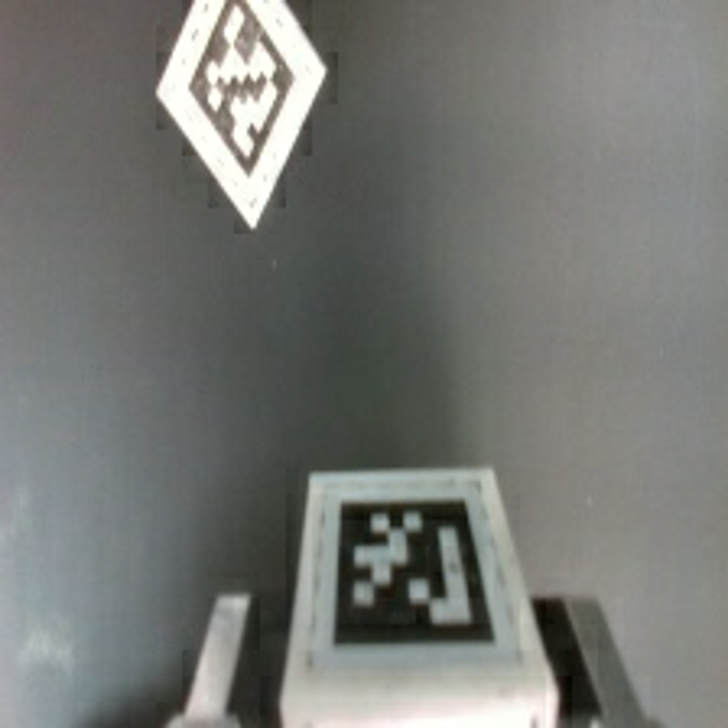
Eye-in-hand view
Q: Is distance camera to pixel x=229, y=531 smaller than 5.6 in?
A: No.
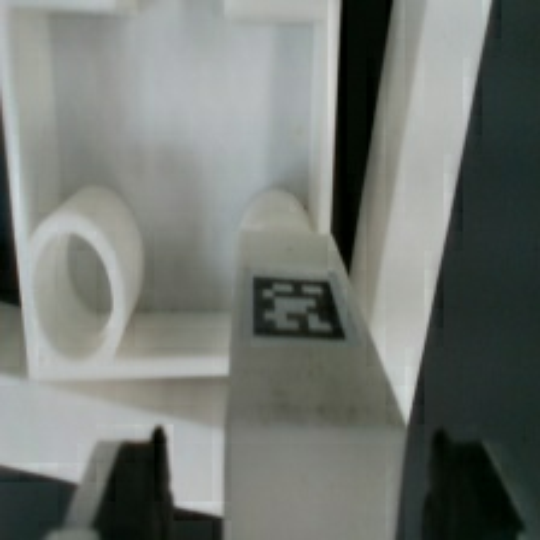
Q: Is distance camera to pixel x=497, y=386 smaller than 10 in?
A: Yes.
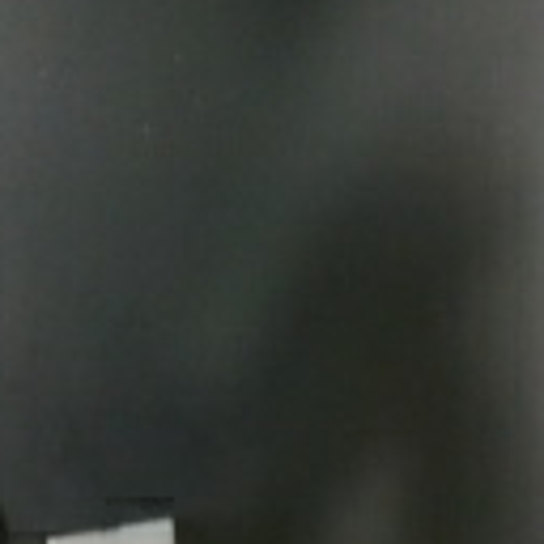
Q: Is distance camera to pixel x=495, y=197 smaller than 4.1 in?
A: No.
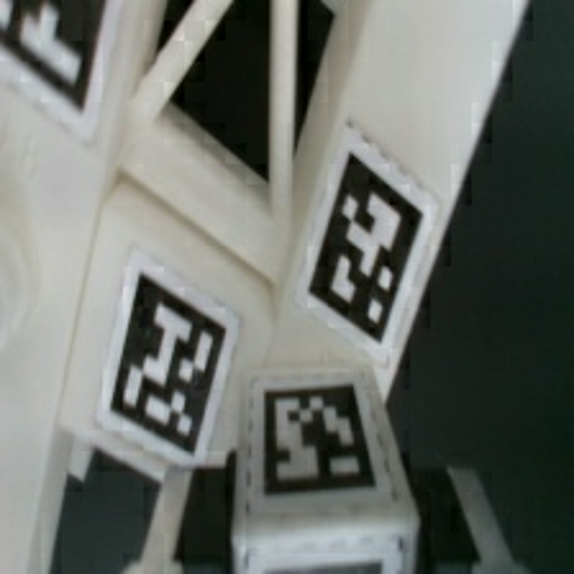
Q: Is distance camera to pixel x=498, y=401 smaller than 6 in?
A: No.
